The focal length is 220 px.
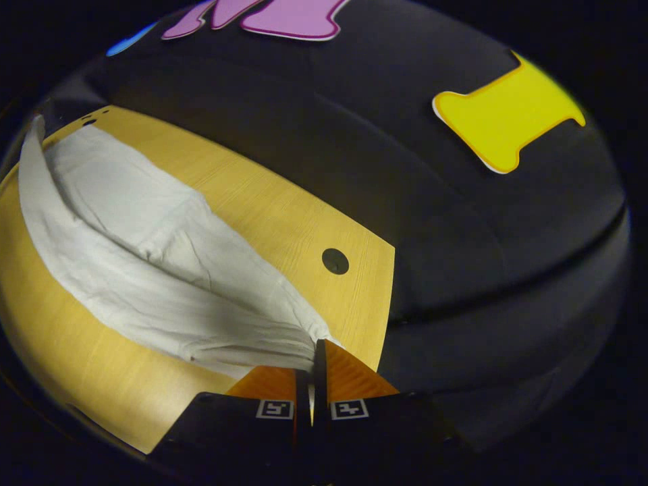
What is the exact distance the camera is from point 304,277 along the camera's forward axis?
0.346 metres

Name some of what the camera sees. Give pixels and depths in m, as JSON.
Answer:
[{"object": "trousers", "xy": [154, 262], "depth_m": 0.218}, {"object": "table", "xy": [277, 223], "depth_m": 0.383}]

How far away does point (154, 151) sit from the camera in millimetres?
317

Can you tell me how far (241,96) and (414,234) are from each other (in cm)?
45.7

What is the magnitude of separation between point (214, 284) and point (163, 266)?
7.6cm

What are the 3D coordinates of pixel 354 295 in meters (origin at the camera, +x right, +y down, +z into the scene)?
(0.055, 0.106, 0.377)

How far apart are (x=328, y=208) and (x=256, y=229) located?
0.614ft

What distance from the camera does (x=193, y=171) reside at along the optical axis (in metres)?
0.345

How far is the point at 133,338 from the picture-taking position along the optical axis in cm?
14.8

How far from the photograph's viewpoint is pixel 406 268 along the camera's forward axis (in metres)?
0.525

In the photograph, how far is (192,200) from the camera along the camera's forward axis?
0.984 ft

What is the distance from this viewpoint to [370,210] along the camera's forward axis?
1.440 feet

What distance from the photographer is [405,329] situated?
51.7 cm

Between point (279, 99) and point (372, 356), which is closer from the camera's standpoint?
point (279, 99)

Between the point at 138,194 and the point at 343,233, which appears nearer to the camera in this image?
the point at 138,194

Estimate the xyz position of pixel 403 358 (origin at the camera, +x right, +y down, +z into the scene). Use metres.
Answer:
(0.228, 0.358, 0.491)

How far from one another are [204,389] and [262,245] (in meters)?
0.261
